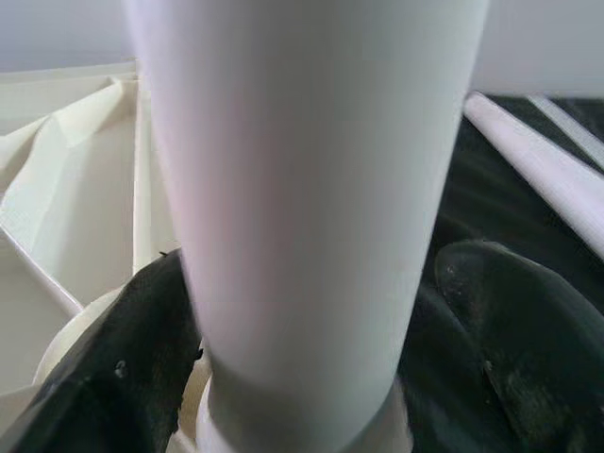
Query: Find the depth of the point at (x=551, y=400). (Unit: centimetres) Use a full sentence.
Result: The z-distance from the camera to the point at (x=551, y=400) is 6.0 centimetres.
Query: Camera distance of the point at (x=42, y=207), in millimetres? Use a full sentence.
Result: From where the picture was taken, the point at (x=42, y=207) is about 236 millimetres away.
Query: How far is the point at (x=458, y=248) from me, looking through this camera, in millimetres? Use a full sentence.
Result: The estimated depth of the point at (x=458, y=248) from the camera is 90 millimetres.
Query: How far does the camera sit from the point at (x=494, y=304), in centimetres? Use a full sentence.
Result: In camera coordinates, the point at (x=494, y=304) has a depth of 7.4 centimetres.
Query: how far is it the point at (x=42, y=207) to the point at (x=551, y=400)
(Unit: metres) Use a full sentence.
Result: The vector from the point at (x=42, y=207) to the point at (x=551, y=400) has a length of 0.270 metres.
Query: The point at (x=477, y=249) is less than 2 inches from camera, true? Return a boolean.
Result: false
